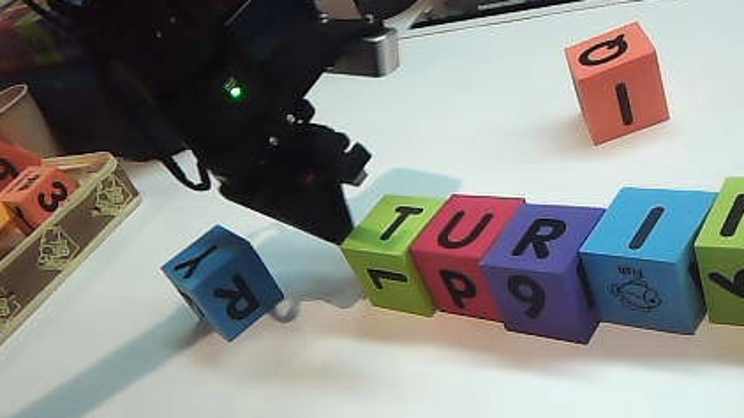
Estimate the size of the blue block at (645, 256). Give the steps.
Real size ≈ 6.8 cm
Edge pixels: (639, 325), (651, 190)
Size in the image = √((651 − 639)² + (325 − 190)²) = 136 px
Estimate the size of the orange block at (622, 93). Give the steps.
Real size ≈ 6.7 cm
Edge pixels: (601, 34), (636, 130)
Size in the image = √((636 − 601)² + (130 − 34)²) = 102 px
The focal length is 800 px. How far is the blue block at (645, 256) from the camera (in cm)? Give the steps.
Distance = focal length × real size ÷ size in the image = 800 × 6.8 ÷ 136 = 40.0 cm
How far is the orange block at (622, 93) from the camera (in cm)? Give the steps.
Distance = focal length × real size ÷ size in the image = 800 × 6.7 ÷ 102 = 52.5 cm
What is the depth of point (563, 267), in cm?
38.9
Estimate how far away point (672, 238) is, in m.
0.373
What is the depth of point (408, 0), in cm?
87.0
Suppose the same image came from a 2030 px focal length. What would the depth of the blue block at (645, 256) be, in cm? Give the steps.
Distance = focal length × real size ÷ size in the image = 2030 × 6.8 ÷ 136 = 101.5 cm
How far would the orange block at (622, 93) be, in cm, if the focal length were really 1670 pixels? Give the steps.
Distance = focal length × real size ÷ size in the image = 1670 × 6.7 ÷ 102 = 109.7 cm
